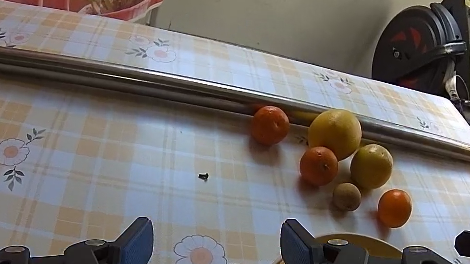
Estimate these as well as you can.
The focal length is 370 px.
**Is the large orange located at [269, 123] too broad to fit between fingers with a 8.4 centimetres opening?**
No.

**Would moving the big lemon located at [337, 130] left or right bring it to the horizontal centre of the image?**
Left.

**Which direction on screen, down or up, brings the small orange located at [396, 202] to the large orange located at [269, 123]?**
Up.

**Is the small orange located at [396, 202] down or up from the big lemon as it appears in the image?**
Down.

